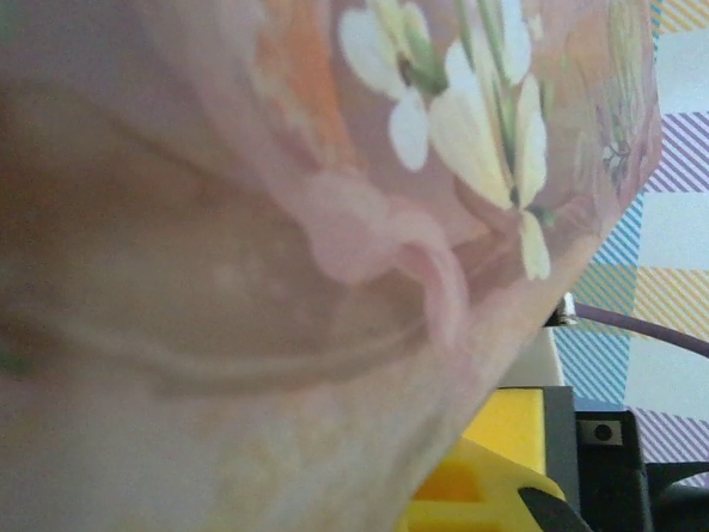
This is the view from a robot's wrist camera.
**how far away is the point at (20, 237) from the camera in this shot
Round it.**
About 0.03 metres.

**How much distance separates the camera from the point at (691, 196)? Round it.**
About 0.53 metres.

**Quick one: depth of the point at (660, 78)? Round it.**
About 0.53 metres.

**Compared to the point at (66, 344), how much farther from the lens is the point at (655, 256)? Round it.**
About 0.52 metres.

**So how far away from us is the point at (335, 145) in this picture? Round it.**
About 0.05 metres.

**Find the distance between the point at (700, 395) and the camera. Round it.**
About 0.55 metres.

